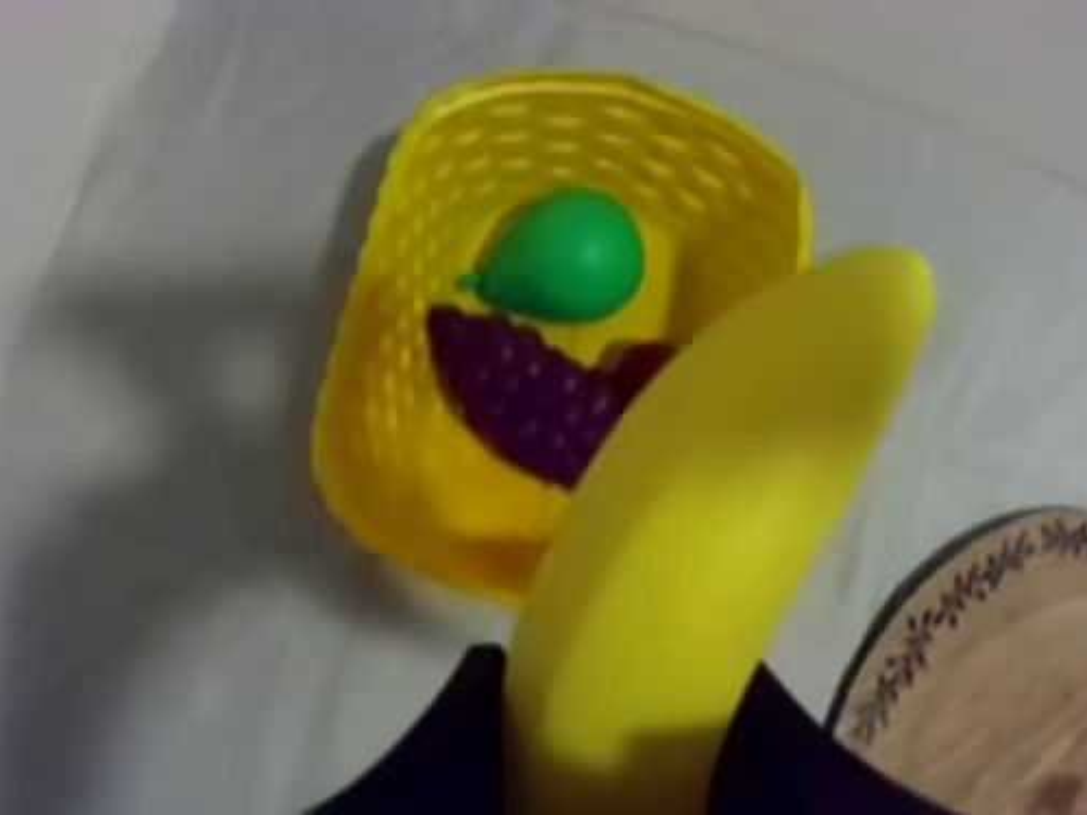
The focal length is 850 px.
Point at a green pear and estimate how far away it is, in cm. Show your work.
Position in the image: (565, 253)
Opposite edges: (525, 315), (617, 202)
Apparent size = sqrt((617 - 525)^2 + (315 - 202)^2) = 146 px
Physical size: about 7.4 cm
Distance from the camera = focal length * physical size / apparent size = 850 * 7.4 / 146 = 43.1 cm
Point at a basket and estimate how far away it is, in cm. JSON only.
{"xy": [373, 367], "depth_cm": 37.1}
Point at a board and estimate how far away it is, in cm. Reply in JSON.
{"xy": [1055, 670], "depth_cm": 43.6}
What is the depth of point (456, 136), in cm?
38.4
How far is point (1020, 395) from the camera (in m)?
0.479
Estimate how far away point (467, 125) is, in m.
0.382
